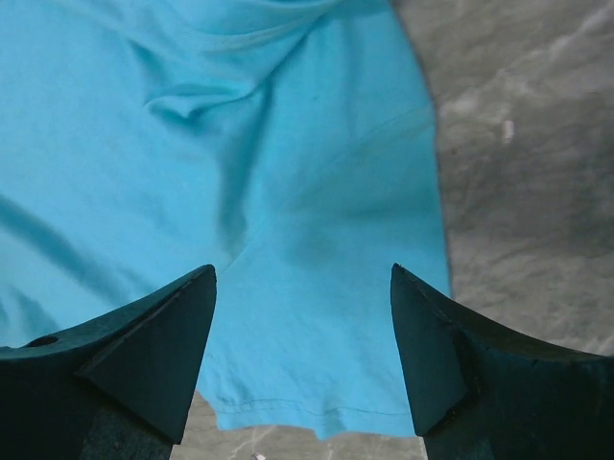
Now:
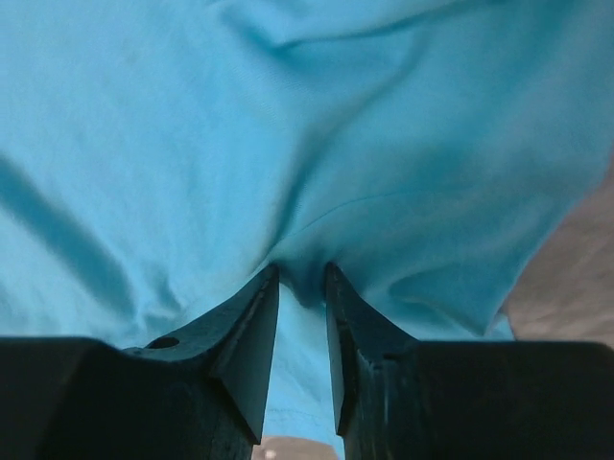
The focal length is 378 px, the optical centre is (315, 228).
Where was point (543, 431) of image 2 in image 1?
on the gripper
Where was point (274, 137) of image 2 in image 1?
[198, 205]
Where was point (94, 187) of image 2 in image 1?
[99, 252]
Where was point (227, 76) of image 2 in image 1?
[165, 172]
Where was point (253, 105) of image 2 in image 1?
[183, 187]
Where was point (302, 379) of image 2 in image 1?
[262, 383]
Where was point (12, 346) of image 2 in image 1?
on the gripper
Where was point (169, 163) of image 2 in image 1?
[142, 230]
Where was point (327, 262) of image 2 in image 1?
moved
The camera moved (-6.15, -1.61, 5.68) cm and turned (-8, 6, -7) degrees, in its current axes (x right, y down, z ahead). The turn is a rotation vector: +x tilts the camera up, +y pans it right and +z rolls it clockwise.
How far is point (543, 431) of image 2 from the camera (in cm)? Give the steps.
In image 1: it moves with the camera, so can't triangulate
Depth ≈ 2.9 cm
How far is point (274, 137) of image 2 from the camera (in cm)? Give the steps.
In image 1: (198, 205)
Lens distortion: small
Without the rotation = (198, 205) rotated by (8, -6, 7) degrees = (157, 132)
Parallax in x = 157 − 274 = -117 px
Pixels from centre = 157 − 315 = -158 px
Depth = (focal length × move right − pixels from centre × move ahead) / parallax = (378 × (-6.15) − (-158) × 5.68) / (-117) = (-2324.7 − (-897.44)) / (-117) = -1427.26 / (-117) = 12.2 cm
